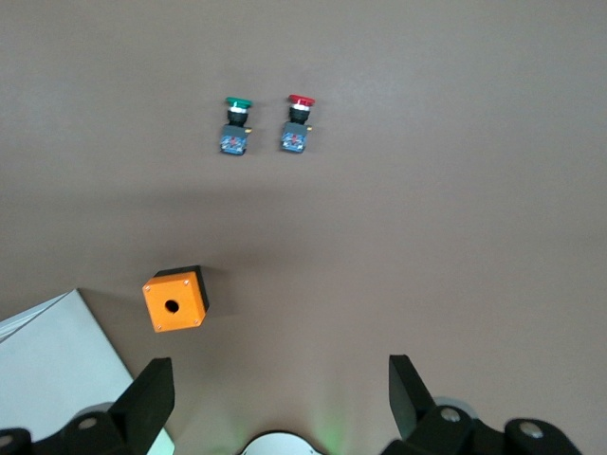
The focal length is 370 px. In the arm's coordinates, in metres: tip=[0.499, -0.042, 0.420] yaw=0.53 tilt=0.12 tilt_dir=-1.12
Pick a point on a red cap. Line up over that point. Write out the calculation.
Red cap: pixel (300, 100)
Spot straight below the gripper: (298, 202)
Gap right in the picture ~ 0.006 m
Gap up in the picture ~ 0.151 m
Picture right, in the arm's axes = (cos(yaw), sin(yaw)) = (cos(0.53), sin(0.53)) = (0.863, 0.506)
Picture up, in the arm's axes = (-sin(yaw), cos(yaw)) = (-0.506, 0.863)
Move = gap right * picture right + gap up * picture up = 0.006 * (0.863, 0.506) + 0.151 * (-0.506, 0.863) = (-0.071, 0.133) m
Target = tip + move = (0.499, -0.042) + (-0.071, 0.133) = (0.428, 0.091) m
Distance to move = sqrt((-0.071)**2 + 0.133**2) = 0.151 m
Lined up before moving (within 0.02 m)? 0.151 >= 0.02, so no
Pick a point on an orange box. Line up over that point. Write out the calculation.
Orange box: pixel (175, 294)
Spot straight below the gripper: (298, 202)
Gap right in the picture ~ -0.185 m
Gap up in the picture ~ -0.126 m
Picture right, in the arm's axes = (cos(yaw), sin(yaw)) = (cos(0.53), sin(0.53)) = (0.863, 0.506)
Picture up, in the arm's axes = (-sin(yaw), cos(yaw)) = (-0.506, 0.863)
Move = gap right * picture right + gap up * picture up = -0.185 * (0.863, 0.506) + (-0.126) * (-0.506, 0.863) = (-0.096, -0.202) m
Target = tip + move = (0.499, -0.042) + (-0.096, -0.202) = (0.403, -0.244) m
Distance to move = sqrt((-0.096)**2 + (-0.202)**2) = 0.224 m
Lined up before moving (within 0.02 m)? 0.224 >= 0.02, so no
